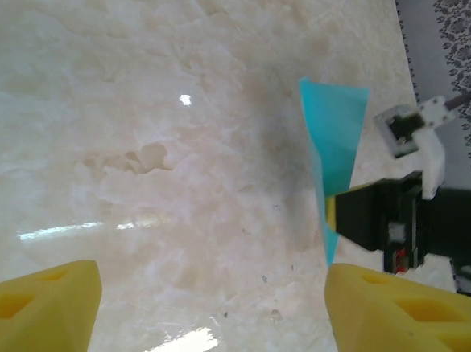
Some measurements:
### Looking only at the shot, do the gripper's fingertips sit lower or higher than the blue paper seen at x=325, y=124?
lower

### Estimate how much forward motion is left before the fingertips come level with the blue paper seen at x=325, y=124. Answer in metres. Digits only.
0.213

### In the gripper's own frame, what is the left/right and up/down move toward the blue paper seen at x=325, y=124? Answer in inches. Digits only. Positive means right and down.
[4.1, 1.1]

